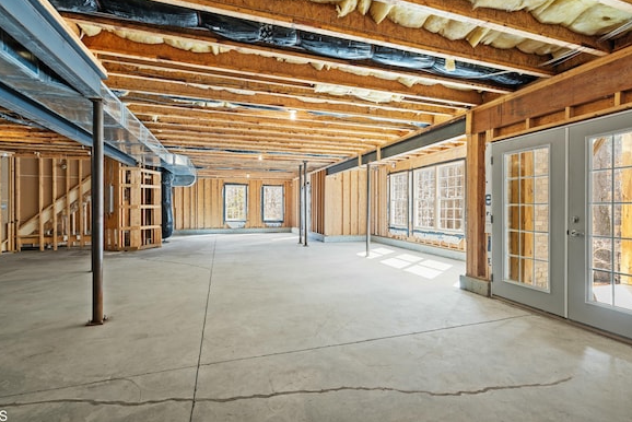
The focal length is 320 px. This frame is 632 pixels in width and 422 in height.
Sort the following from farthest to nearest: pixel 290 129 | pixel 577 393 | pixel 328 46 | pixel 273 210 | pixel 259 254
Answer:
1. pixel 273 210
2. pixel 259 254
3. pixel 290 129
4. pixel 328 46
5. pixel 577 393

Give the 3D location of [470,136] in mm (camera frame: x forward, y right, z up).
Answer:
(4159, 2066, 1000)

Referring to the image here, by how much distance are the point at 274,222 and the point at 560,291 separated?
11447 millimetres

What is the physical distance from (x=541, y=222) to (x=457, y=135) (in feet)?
5.47

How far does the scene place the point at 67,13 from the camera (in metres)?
2.10

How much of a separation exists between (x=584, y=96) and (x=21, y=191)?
1074cm

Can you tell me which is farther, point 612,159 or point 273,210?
point 273,210

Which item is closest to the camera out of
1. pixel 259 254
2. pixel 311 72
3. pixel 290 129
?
pixel 311 72

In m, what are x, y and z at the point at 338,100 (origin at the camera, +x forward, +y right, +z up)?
(3.86, 0.28, 1.37)

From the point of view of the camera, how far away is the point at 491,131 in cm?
386

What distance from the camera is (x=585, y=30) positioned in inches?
95.6

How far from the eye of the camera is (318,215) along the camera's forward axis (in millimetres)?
10905

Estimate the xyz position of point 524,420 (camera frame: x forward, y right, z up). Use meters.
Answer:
(1.63, 1.07, -1.07)

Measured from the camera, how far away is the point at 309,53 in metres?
2.64

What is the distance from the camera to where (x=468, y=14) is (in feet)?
6.81

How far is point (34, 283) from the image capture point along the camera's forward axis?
451 cm

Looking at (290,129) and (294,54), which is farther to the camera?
(290,129)

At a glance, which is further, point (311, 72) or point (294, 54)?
point (311, 72)

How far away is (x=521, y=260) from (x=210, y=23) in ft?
12.6

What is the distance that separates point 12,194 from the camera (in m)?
7.57

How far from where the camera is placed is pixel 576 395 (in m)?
1.84

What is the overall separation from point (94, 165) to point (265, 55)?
6.25ft

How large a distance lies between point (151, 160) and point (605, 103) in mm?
7525
